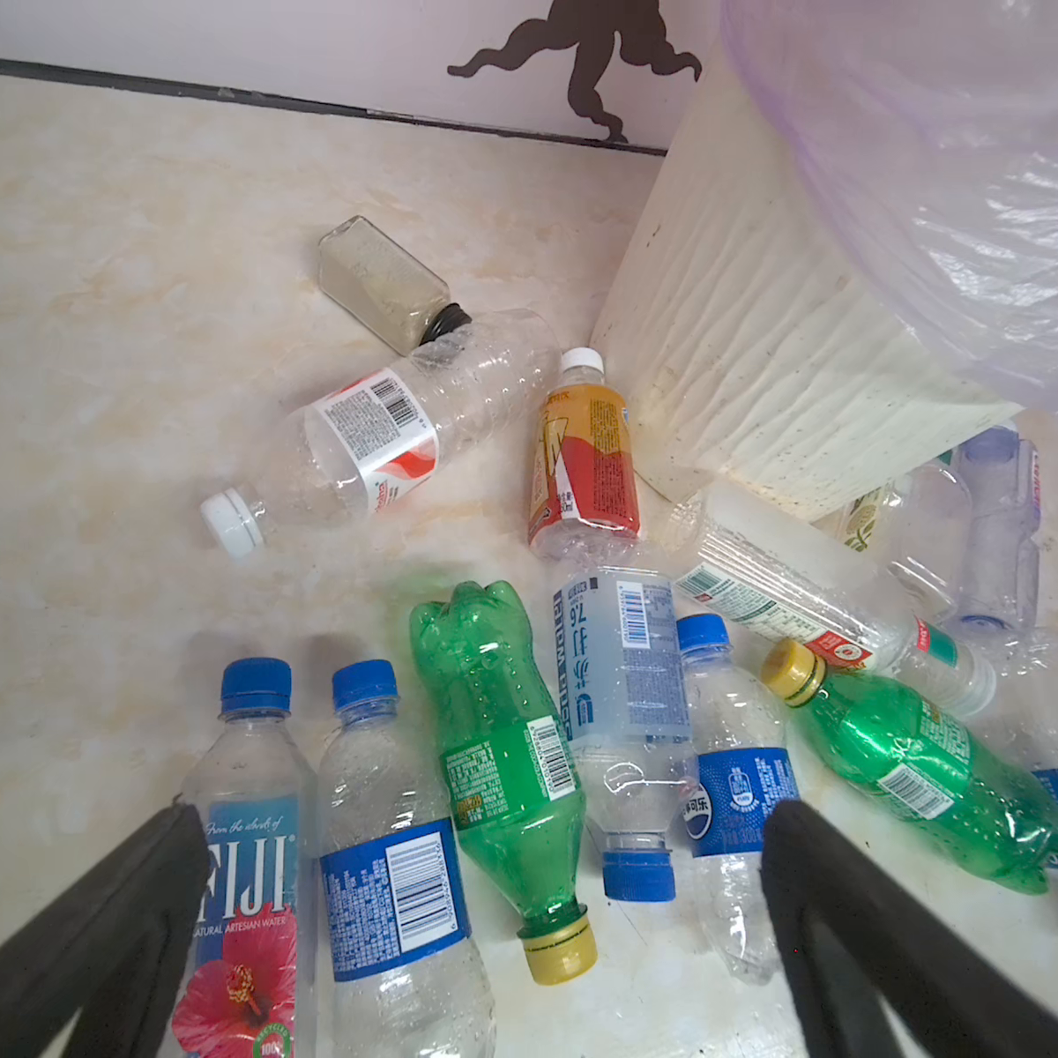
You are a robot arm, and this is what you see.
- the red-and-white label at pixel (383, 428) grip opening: 45 millimetres
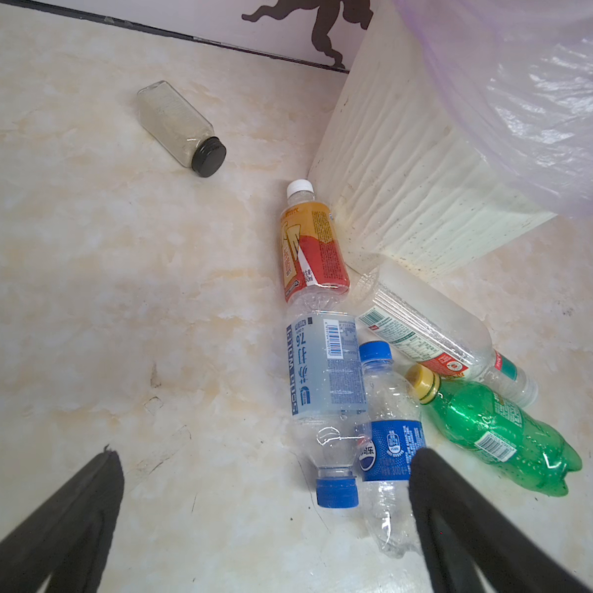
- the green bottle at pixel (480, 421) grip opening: 52 millimetres
